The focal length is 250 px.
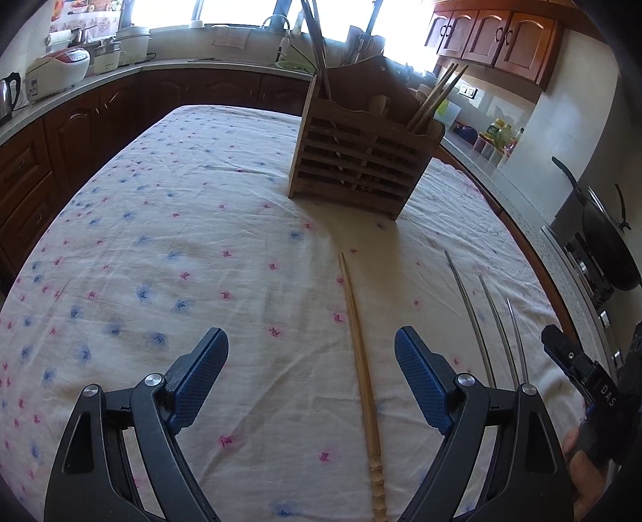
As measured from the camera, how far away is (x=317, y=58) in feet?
0.582

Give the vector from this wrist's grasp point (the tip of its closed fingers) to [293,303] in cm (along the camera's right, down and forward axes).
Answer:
(-1.1, -0.5, 5.1)

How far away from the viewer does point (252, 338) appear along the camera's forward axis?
15.5 centimetres

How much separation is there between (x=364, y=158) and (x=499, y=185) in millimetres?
577

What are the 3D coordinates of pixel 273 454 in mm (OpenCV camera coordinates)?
(-20, 108, 108)

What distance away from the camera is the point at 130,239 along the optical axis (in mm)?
175

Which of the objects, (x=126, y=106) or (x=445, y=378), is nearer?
(x=445, y=378)

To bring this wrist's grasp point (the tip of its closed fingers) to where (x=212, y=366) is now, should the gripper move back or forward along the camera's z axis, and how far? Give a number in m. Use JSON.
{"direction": "back", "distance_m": 0.038}

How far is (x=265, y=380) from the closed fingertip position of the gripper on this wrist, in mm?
46

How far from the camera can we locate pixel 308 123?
212 mm

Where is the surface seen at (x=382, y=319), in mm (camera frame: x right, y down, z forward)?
(61, 46, 193)

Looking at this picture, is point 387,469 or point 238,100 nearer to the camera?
point 387,469

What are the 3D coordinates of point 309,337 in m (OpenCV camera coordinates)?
(0.001, 0.051, 0.166)

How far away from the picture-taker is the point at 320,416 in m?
0.131

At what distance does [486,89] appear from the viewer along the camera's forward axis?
0.962 m

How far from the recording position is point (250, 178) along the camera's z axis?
280 mm

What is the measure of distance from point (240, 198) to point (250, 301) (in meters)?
0.126

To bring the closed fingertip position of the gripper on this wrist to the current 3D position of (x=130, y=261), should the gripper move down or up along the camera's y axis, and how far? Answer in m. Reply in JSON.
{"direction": "up", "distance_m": 0.036}

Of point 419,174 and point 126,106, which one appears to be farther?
point 126,106

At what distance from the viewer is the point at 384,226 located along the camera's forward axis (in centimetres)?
28.4

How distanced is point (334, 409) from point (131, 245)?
20.2 centimetres

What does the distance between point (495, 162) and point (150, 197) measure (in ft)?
4.034

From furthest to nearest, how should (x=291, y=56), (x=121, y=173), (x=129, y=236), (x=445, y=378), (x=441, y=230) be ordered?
1. (x=291, y=56)
2. (x=441, y=230)
3. (x=121, y=173)
4. (x=129, y=236)
5. (x=445, y=378)

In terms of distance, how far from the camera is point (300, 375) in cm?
14.6

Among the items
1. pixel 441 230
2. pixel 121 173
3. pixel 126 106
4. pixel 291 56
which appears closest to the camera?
pixel 121 173

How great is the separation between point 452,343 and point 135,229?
12.15 inches

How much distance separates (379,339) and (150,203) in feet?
0.810
